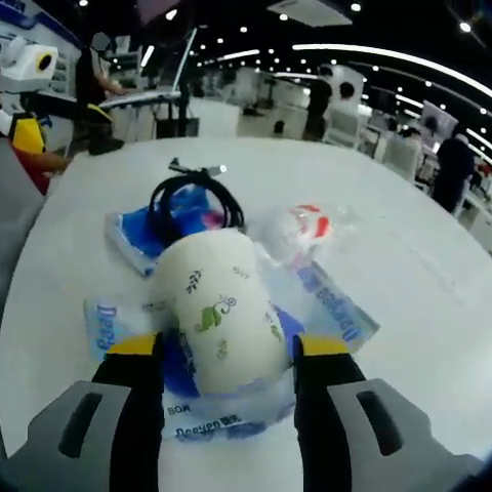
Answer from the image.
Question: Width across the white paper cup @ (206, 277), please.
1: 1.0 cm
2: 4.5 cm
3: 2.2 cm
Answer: 2

